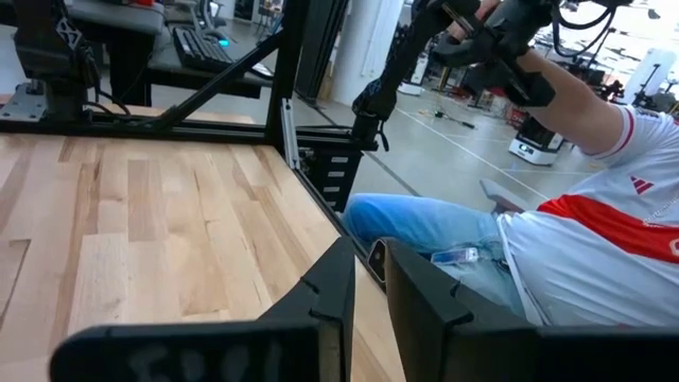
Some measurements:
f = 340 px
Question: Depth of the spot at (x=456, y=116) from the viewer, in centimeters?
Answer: roughly 498.2 centimeters

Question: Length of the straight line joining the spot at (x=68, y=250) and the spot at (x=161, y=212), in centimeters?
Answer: roughly 11.8 centimeters

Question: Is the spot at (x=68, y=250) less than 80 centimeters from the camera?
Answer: yes

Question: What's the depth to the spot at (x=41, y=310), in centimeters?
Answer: roughly 31.0 centimeters

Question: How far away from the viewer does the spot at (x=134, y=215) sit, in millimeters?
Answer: roughly 452 millimeters

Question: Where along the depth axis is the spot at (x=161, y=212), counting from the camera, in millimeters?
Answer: roughly 473 millimeters

